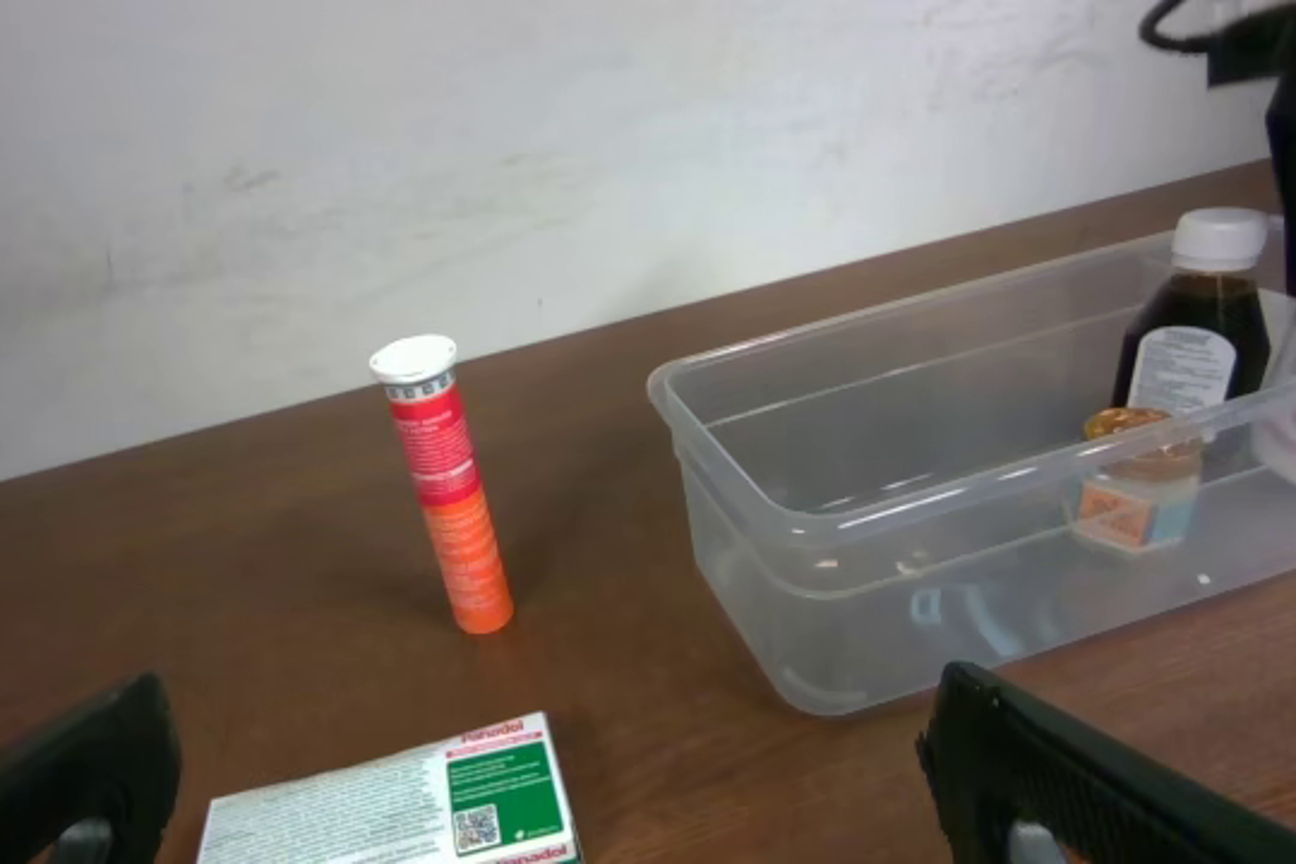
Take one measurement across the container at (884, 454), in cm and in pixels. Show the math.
Actual span ~ 16.1 cm
Edge pixels: (958, 286), (1057, 645)
Span in pixels = sqrt((1057 - 958)**2 + (645 - 286)**2) = 372 px
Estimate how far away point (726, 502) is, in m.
0.270
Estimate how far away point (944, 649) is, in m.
0.277
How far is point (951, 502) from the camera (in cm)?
23.7
